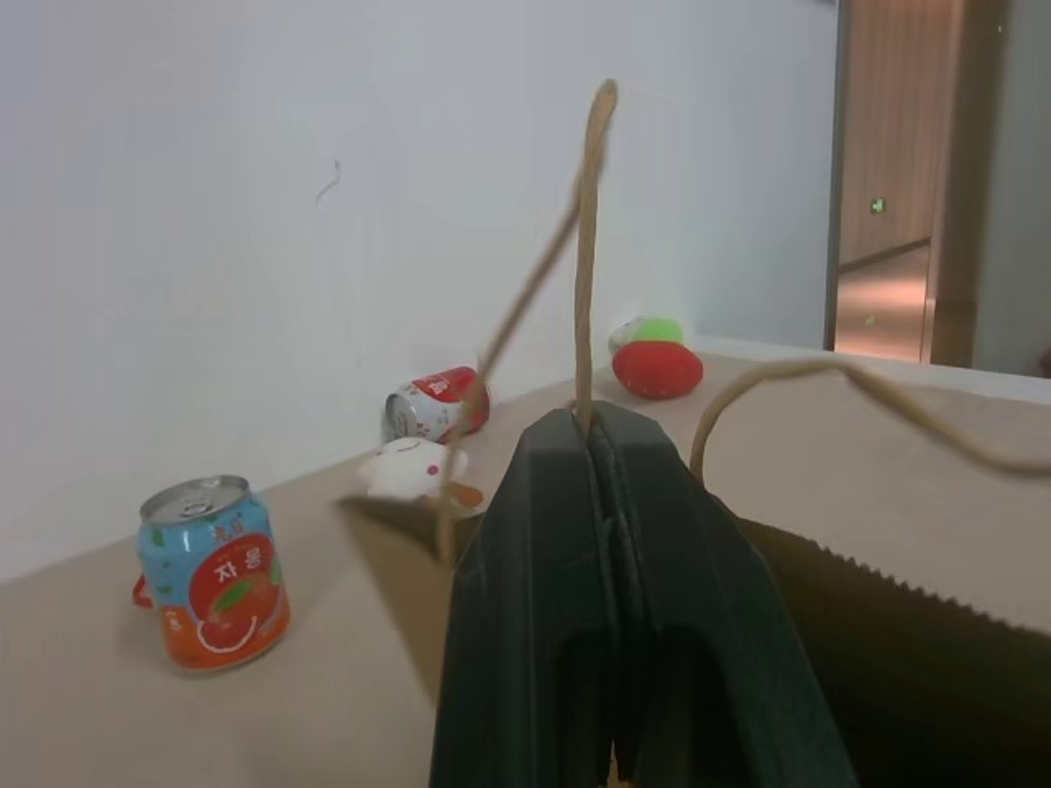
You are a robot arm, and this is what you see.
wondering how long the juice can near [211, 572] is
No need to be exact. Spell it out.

Four inches

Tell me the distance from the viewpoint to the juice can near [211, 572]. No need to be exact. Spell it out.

Thirteen inches

